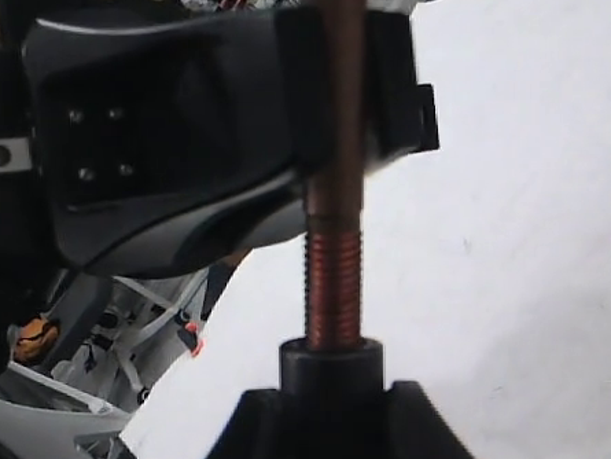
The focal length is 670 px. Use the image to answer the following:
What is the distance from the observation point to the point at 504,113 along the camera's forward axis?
533mm

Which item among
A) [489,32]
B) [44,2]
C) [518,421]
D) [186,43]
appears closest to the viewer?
[186,43]

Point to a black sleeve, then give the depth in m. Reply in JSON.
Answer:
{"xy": [332, 450], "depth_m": 0.103}

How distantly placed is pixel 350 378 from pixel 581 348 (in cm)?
28.0

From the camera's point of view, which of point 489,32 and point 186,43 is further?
point 489,32

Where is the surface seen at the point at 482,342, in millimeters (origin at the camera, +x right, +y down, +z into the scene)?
(106, 68, 400)

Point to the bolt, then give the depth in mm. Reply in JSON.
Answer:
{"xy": [334, 272], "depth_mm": 106}

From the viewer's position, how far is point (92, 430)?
1183mm

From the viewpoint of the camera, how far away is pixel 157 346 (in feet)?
10.405

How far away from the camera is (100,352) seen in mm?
3475

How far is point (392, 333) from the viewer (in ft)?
1.550

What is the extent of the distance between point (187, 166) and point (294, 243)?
556 millimetres

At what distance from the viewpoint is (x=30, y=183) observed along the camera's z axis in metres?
0.163

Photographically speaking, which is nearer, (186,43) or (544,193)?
(186,43)

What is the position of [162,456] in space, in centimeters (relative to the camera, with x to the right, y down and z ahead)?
(-13.0, 20.8, 62.3)

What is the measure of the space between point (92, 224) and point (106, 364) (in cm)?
344.5

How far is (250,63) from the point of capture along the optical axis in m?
0.107

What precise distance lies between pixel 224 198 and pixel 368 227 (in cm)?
47.1

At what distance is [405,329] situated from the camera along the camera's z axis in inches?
18.25
